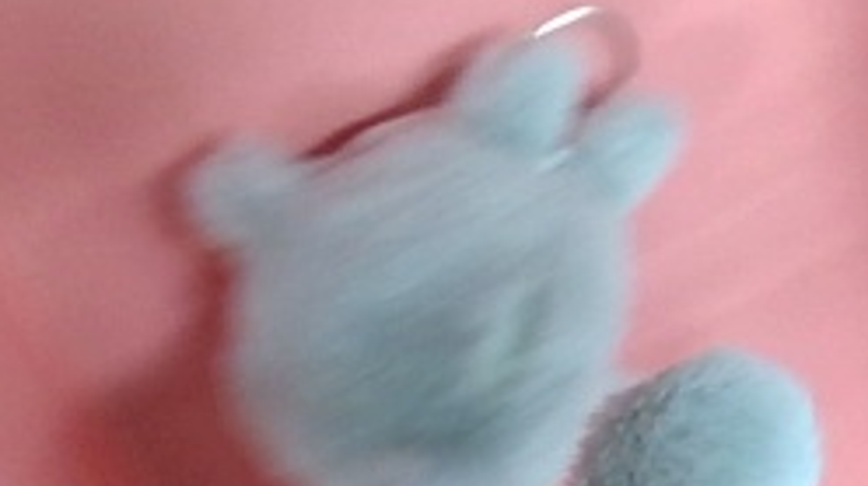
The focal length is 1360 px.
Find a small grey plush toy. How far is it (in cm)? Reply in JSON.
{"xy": [435, 267], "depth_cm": 25.9}
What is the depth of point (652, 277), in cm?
34.4
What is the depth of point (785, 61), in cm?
32.6
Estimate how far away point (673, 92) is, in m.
0.322
